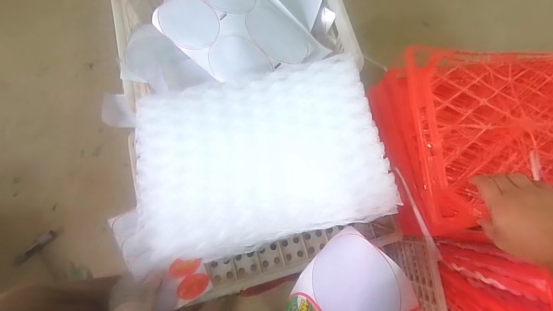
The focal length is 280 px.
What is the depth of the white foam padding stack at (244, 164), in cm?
42.5
